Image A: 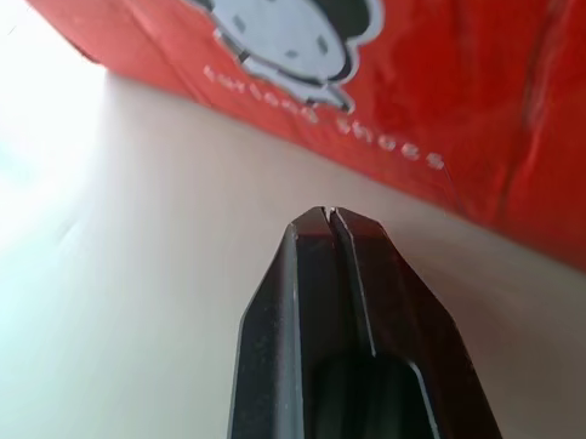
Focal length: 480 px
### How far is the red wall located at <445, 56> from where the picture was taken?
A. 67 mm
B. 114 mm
A. 67 mm

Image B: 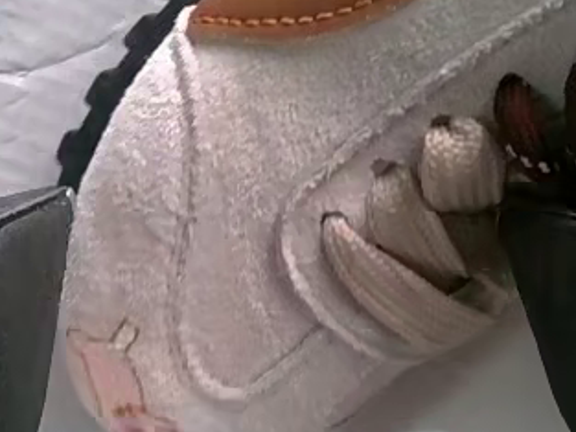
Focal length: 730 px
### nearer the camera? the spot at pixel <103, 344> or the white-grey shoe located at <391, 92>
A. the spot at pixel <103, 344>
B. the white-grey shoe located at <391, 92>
B. the white-grey shoe located at <391, 92>

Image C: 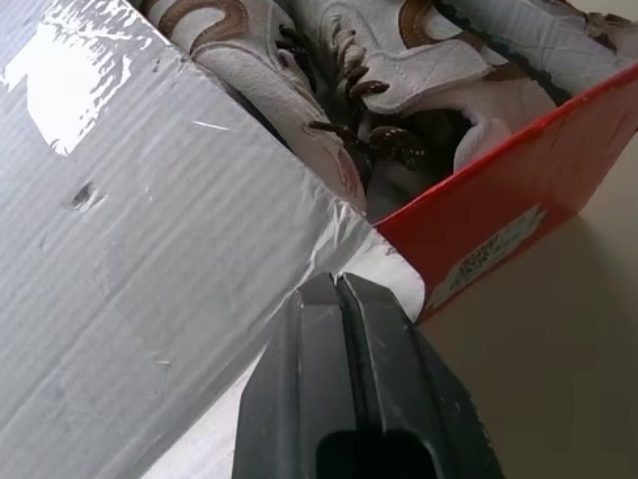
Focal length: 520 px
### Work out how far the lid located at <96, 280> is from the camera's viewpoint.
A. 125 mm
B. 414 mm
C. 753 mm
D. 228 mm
A. 125 mm

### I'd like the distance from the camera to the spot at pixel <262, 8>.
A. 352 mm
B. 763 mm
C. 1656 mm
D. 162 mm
D. 162 mm

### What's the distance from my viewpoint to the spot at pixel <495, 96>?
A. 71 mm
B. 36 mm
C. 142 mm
C. 142 mm

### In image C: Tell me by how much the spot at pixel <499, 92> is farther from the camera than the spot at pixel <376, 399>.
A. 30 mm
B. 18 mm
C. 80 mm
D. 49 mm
C. 80 mm

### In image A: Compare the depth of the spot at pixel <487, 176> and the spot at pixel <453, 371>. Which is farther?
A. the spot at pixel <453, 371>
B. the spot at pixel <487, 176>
B. the spot at pixel <487, 176>

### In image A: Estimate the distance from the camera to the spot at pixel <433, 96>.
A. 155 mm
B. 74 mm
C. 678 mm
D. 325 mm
B. 74 mm

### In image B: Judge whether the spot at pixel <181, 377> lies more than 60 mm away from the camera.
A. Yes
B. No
A. Yes

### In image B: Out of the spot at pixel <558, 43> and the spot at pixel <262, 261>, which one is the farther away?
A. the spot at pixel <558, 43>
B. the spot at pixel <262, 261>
B. the spot at pixel <262, 261>

